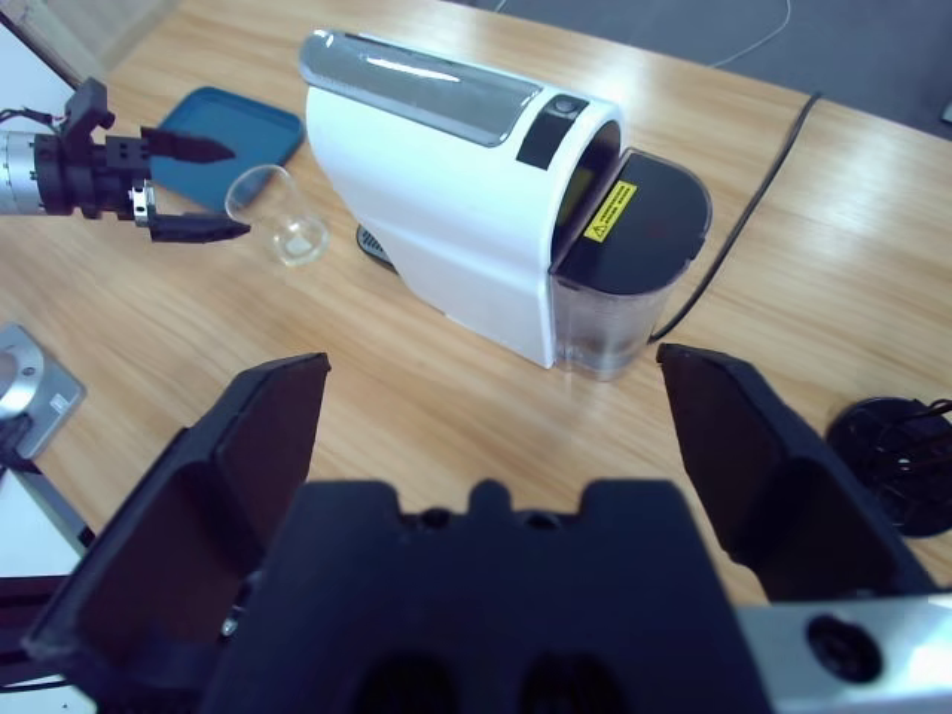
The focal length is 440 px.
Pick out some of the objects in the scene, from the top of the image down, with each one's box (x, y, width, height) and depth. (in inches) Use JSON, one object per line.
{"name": "white coffee machine", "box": [299, 30, 326, 337], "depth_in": 9.9}
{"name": "blue tray", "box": [152, 86, 151, 127], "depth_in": 23.5}
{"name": "clear glass cup", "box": [225, 165, 104, 101], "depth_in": 22.0}
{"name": "black round base", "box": [826, 397, 126, 140], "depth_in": 13.3}

